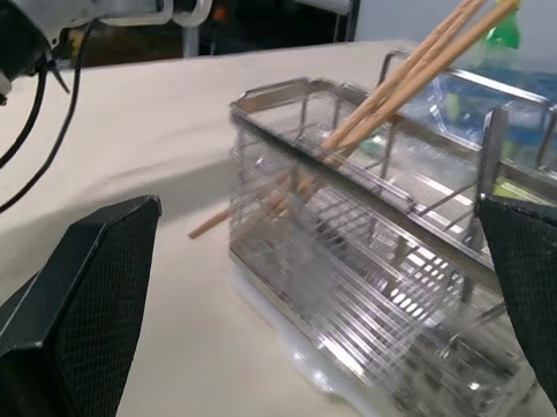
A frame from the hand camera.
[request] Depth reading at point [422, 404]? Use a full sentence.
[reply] Point [422, 404] appears at a camera distance of 24.4 cm.
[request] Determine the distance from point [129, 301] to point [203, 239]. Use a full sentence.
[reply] The distance separating point [129, 301] and point [203, 239] is roughly 31.1 cm.
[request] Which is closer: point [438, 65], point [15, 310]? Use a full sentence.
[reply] The nearer to the camera, of point [438, 65] and point [15, 310], is point [15, 310].
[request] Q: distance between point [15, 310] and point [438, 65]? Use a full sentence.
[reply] Going straight from point [15, 310] to point [438, 65] covers 24.2 cm.
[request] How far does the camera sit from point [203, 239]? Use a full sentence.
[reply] The camera is separated from point [203, 239] by 38.8 cm.
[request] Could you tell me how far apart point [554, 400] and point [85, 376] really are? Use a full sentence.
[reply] The estimated distance from point [85, 376] to point [554, 400] is 7.5 cm.
